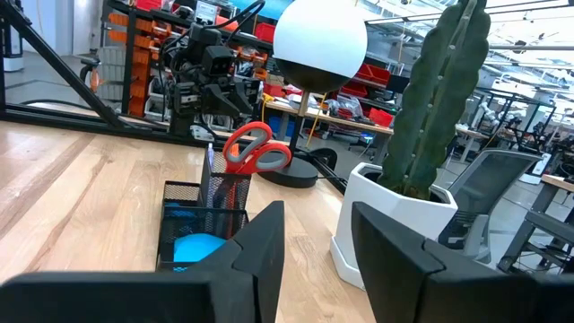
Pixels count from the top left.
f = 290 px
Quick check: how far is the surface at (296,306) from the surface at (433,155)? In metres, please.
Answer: That's roughly 0.24 metres.
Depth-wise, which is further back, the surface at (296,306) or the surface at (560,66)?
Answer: Farther: the surface at (560,66)
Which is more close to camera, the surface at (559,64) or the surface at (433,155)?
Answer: The closer one is the surface at (433,155).
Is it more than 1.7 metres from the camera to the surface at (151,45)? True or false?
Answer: True.
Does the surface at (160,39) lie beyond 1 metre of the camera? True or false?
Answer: True.
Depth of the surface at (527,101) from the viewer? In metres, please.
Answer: Roughly 4.50 metres.
